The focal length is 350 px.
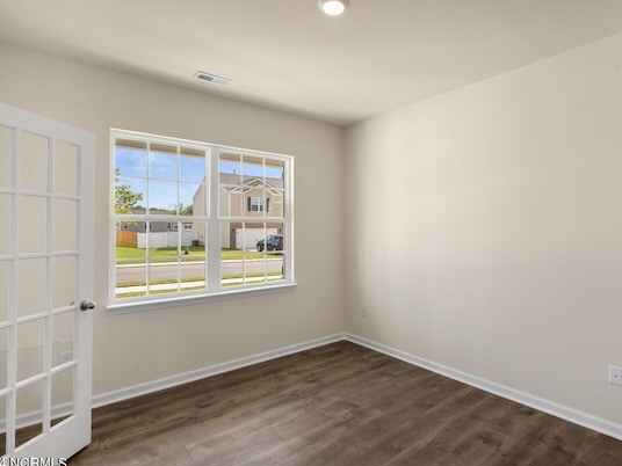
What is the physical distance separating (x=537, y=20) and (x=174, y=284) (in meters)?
3.52

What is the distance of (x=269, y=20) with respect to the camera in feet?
7.45

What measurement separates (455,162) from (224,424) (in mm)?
2957

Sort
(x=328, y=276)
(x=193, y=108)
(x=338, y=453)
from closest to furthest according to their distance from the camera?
(x=338, y=453)
(x=193, y=108)
(x=328, y=276)

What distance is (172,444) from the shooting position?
2345mm

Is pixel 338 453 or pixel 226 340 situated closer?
pixel 338 453

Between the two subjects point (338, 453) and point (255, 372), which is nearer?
point (338, 453)

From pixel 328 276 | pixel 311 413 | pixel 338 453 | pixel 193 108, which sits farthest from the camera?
pixel 328 276

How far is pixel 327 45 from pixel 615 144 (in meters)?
2.12

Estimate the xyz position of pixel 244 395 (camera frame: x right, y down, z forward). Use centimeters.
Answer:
(-56, 139, 302)

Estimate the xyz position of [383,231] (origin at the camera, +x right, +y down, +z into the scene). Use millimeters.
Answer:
(851, -19, 4026)

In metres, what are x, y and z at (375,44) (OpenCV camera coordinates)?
(0.47, -1.35, 2.51)

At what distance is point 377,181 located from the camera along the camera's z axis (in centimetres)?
409

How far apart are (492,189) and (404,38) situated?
1.46 meters

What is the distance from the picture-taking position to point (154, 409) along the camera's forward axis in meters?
2.82

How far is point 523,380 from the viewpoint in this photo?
8.98 ft

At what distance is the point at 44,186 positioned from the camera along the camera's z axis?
2.33m

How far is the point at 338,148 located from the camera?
450 centimetres

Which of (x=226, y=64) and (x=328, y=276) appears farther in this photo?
(x=328, y=276)

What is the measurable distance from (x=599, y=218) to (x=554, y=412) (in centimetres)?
149

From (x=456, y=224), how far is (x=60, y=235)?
3.09m

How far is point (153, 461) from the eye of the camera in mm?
2170

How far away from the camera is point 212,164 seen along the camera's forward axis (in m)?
3.59
